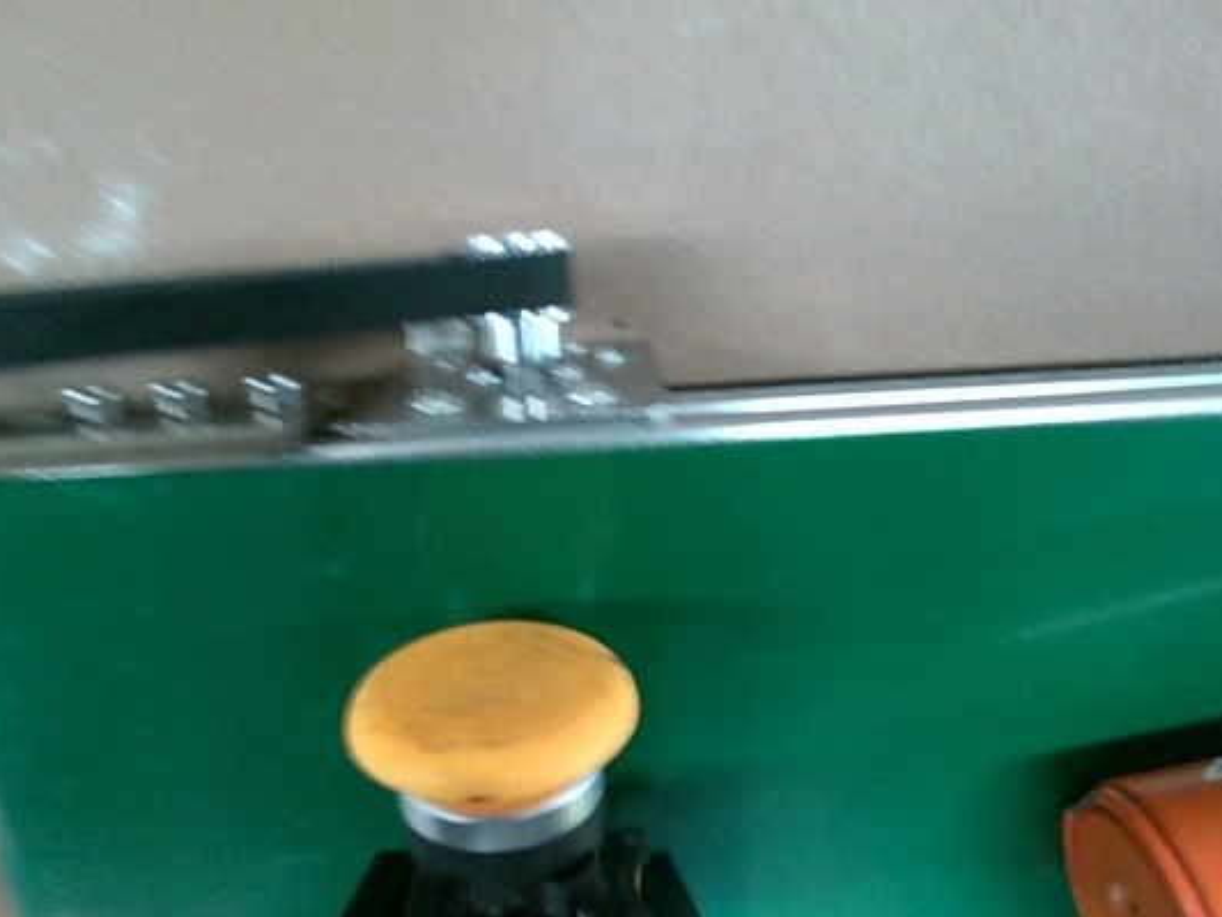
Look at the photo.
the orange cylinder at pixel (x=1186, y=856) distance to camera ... 13.5 cm
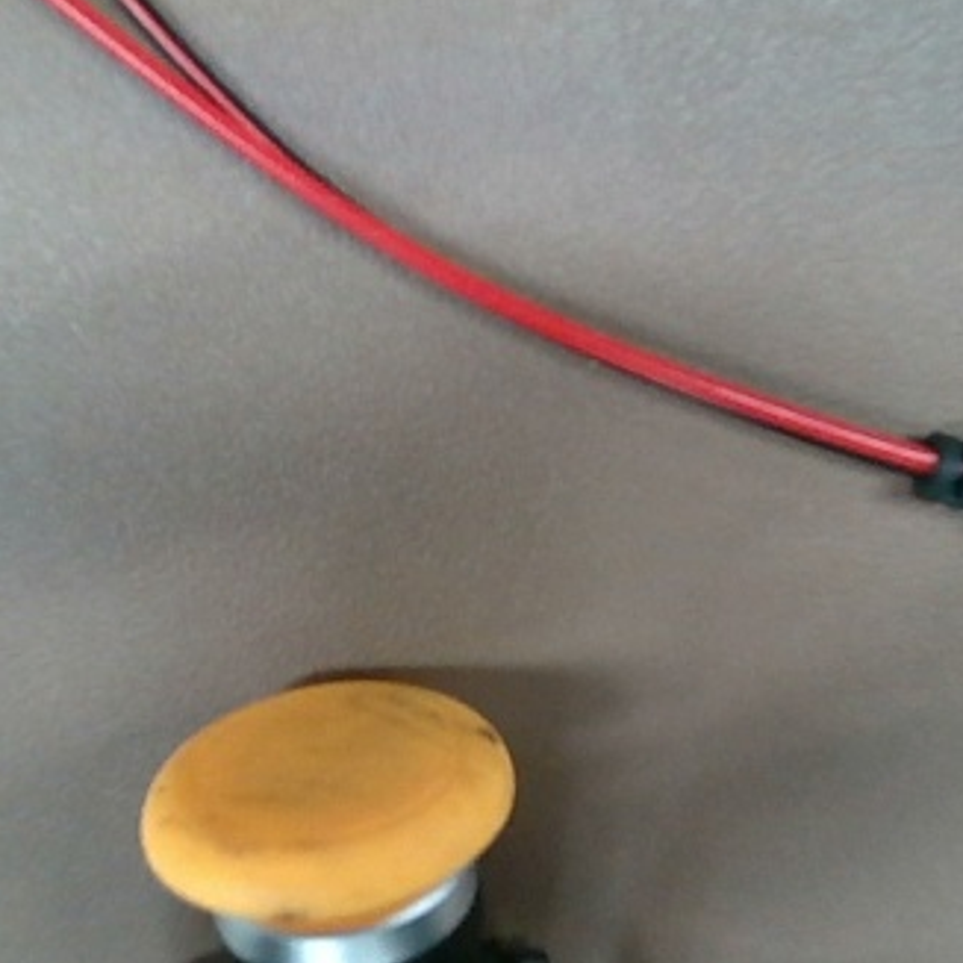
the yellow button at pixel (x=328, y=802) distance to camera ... 11.3 cm
